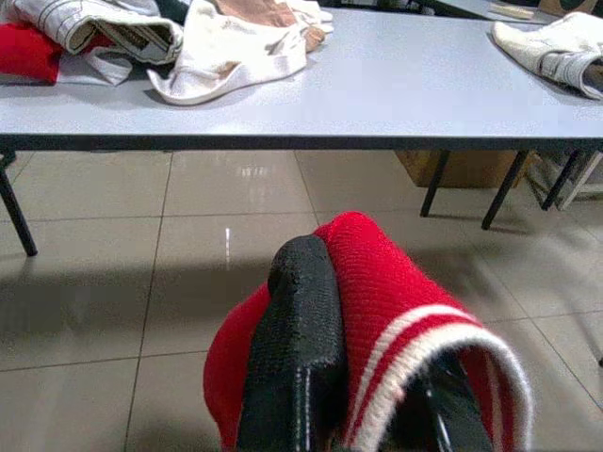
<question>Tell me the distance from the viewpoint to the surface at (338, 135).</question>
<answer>0.374 meters</answer>
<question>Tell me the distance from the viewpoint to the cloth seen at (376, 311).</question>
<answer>0.059 meters</answer>
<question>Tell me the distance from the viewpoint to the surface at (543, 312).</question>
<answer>1.195 meters</answer>
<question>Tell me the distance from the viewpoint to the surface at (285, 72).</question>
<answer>0.482 meters</answer>
